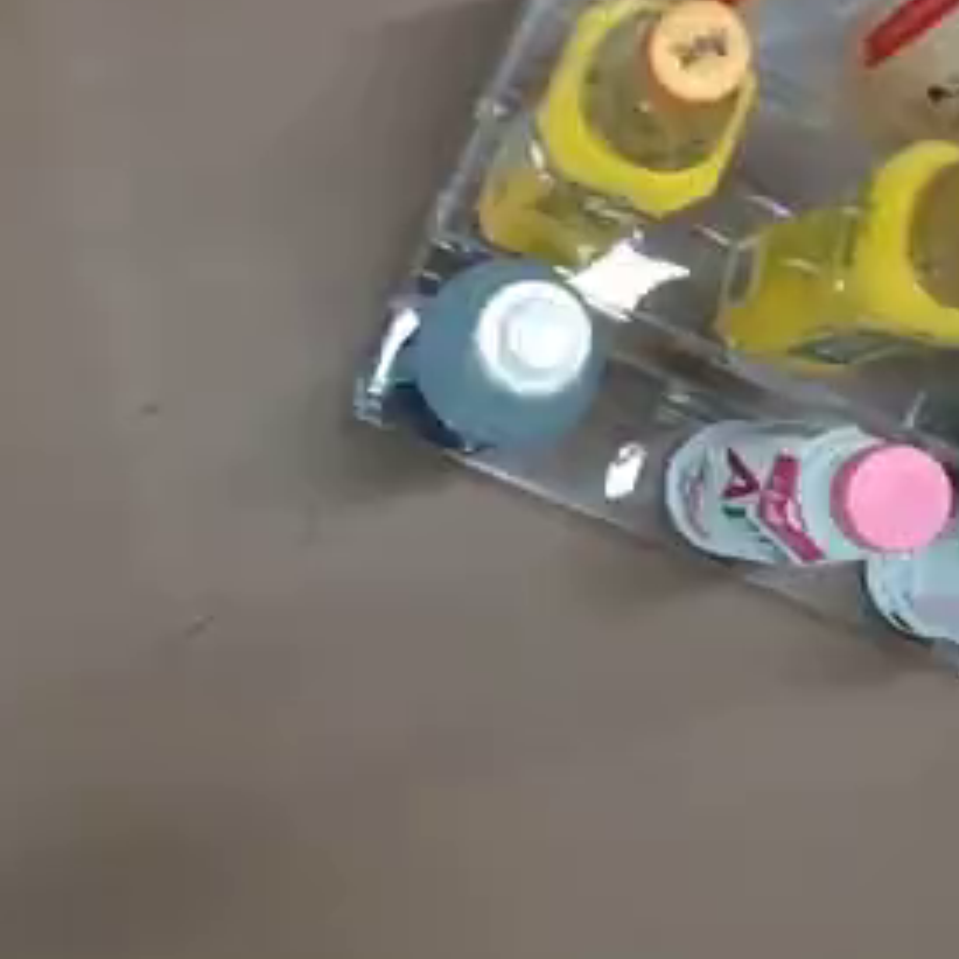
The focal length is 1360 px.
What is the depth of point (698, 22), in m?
0.375
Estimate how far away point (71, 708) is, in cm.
68.9
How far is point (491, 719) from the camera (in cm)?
69.1
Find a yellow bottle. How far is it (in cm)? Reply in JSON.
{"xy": [939, 257], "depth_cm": 39.9}
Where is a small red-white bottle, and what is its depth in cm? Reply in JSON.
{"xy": [792, 495], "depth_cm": 52.8}
